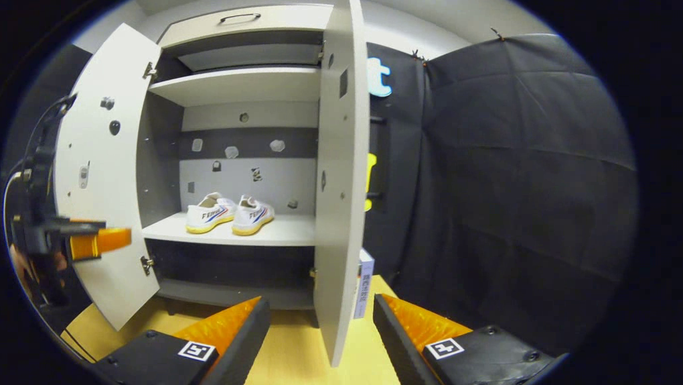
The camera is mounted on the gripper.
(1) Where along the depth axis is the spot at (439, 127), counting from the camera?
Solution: 97 cm
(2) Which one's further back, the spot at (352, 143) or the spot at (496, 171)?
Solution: the spot at (496, 171)
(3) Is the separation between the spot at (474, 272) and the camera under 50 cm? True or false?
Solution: false
